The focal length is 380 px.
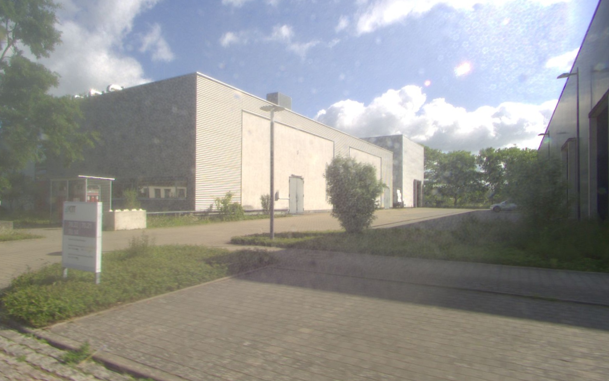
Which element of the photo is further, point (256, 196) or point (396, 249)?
point (256, 196)

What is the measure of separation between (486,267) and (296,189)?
25900 millimetres

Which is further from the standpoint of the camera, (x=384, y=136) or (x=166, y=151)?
(x=384, y=136)

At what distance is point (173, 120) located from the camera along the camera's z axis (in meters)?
23.9

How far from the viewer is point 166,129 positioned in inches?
949

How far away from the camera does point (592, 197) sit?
19.0 m

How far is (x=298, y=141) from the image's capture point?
34.2 metres

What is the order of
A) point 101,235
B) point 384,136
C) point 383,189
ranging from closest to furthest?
1. point 101,235
2. point 383,189
3. point 384,136

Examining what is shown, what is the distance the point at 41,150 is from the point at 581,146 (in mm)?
28411

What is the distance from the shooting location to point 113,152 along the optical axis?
87.4ft

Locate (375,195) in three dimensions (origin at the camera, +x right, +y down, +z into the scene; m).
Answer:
(2.56, 0.17, 14.08)

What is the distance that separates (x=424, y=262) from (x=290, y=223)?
1351 centimetres

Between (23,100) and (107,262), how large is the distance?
306 inches

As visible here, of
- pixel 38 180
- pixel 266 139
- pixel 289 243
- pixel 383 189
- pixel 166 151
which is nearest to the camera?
pixel 289 243

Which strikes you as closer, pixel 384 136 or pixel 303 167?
pixel 303 167

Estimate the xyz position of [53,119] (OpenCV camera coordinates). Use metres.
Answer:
(-8.47, -2.30, 12.38)

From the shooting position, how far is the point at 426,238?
42.0ft

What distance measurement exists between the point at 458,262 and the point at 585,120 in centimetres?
1973

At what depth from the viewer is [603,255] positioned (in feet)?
27.7

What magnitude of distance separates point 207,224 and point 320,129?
69.2 feet

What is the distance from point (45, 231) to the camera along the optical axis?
1445 centimetres

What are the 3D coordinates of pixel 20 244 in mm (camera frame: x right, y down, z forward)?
(-8624, 1564, 11054)

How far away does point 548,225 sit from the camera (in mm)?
10127
